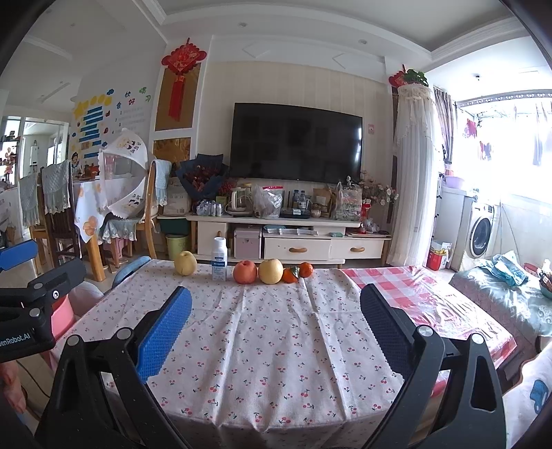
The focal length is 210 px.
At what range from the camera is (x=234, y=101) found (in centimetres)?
169.4

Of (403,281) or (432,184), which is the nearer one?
(403,281)

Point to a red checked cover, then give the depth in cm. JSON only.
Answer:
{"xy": [414, 294], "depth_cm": 58.6}

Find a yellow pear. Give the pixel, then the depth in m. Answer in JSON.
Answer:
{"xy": [185, 263], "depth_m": 0.641}

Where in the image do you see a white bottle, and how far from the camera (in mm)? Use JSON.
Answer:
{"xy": [219, 259], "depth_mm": 636}

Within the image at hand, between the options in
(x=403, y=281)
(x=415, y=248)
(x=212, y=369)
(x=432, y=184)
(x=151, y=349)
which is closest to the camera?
(x=151, y=349)

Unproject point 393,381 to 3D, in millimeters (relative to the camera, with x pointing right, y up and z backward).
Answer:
(214, -281, -272)

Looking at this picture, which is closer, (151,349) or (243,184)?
(151,349)

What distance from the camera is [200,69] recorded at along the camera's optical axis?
1.562 meters

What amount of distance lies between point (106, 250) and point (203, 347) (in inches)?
73.97

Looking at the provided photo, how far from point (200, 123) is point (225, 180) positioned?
24.57 inches

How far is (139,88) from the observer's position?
1.556 m

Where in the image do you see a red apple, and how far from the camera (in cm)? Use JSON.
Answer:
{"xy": [245, 271], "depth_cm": 63.0}

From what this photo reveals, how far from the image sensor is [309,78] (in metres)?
1.687

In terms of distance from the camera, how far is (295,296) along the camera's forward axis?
0.592 m

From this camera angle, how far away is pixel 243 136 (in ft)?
5.696

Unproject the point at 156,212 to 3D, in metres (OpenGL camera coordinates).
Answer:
(-1.066, 0.146, -1.659)

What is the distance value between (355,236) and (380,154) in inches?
35.89

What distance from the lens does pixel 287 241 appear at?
5.582 feet

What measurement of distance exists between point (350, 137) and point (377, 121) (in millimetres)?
427

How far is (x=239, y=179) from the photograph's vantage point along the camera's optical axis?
1.862 meters
